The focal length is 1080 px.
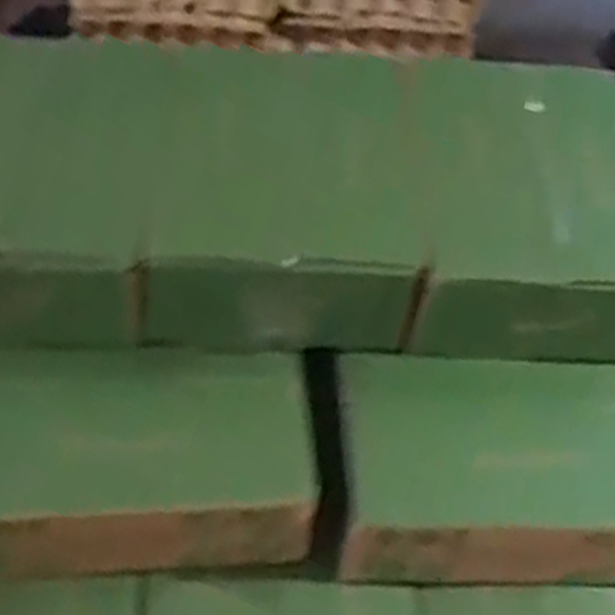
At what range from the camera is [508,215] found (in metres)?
0.856

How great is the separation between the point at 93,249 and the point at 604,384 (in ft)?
1.369

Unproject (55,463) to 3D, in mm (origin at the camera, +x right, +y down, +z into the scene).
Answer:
(-173, 107, 754)

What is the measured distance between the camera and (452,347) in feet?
2.697

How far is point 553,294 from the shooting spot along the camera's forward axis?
762 millimetres

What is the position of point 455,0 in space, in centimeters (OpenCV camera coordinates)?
(23.6, -49.0, 169.1)

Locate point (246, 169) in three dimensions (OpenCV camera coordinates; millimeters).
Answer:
(-47, -105, 818)

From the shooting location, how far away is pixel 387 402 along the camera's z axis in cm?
79.3

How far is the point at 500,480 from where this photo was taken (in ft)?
2.494

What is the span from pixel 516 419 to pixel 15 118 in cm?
45.2

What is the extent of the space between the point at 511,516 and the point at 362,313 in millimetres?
177

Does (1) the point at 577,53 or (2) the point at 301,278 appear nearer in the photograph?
(2) the point at 301,278

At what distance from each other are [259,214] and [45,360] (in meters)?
0.194

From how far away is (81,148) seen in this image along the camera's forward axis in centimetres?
84.5

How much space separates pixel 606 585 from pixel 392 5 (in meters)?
1.138

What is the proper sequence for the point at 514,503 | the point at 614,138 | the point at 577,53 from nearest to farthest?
the point at 514,503, the point at 614,138, the point at 577,53

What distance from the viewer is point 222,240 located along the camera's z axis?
850mm

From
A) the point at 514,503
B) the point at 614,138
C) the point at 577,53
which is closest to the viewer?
the point at 514,503

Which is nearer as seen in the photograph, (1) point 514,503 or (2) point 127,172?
(1) point 514,503

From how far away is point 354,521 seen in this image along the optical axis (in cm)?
75.3

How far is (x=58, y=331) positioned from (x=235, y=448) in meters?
0.152

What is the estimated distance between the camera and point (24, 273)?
75.3 cm

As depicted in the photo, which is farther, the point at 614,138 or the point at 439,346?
the point at 614,138
